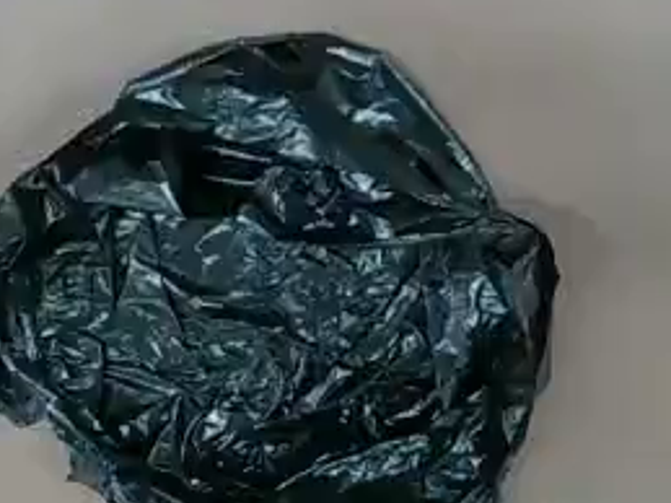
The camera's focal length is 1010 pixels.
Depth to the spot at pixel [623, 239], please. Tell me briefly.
Approximately 64.9 cm.

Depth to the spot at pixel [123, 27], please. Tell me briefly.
Approximately 60.2 cm.

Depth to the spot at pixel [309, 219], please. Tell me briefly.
Approximately 53.9 cm.

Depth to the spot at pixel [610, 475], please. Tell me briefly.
Approximately 69.7 cm.

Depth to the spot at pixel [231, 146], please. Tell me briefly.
Approximately 53.1 cm.

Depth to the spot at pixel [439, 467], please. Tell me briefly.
Approximately 64.3 cm.

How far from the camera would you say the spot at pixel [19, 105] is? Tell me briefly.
The camera is 61.4 cm from the spot at pixel [19, 105].

